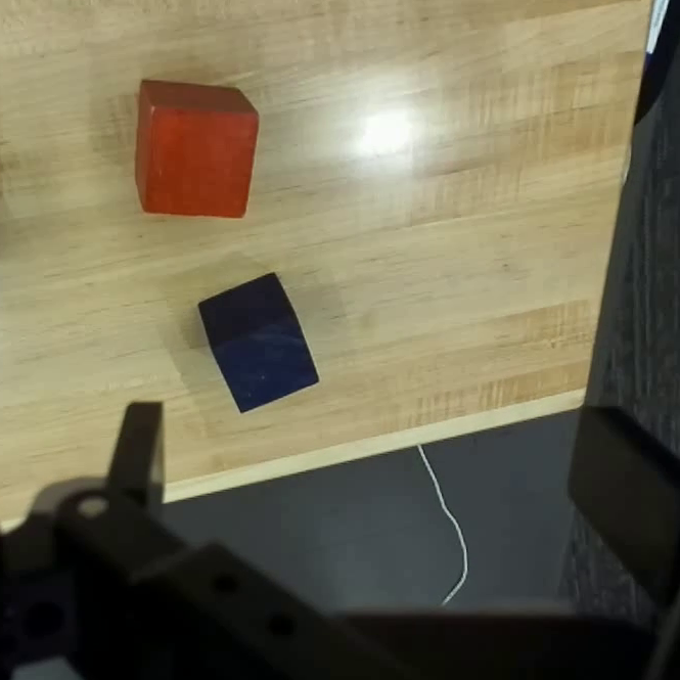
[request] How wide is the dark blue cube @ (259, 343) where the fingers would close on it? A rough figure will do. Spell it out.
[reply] Five centimetres
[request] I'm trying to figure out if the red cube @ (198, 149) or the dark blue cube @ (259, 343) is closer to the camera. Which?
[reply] The red cube
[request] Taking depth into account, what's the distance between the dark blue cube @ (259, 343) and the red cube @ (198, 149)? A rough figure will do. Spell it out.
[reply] Twelve centimetres
